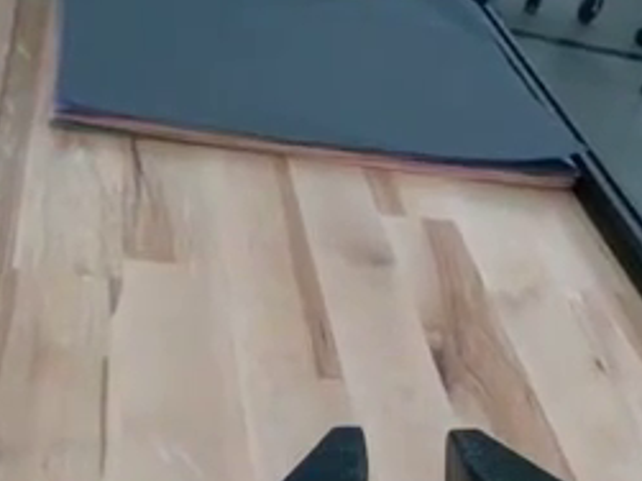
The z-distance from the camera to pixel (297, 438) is 30.3 cm.
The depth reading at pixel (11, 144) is 40.4 cm.
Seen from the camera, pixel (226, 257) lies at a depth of 37.7 cm.
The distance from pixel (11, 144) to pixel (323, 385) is 19.5 cm.
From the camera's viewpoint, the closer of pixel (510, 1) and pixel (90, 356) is pixel (90, 356).
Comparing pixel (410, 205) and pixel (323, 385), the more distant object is pixel (410, 205).
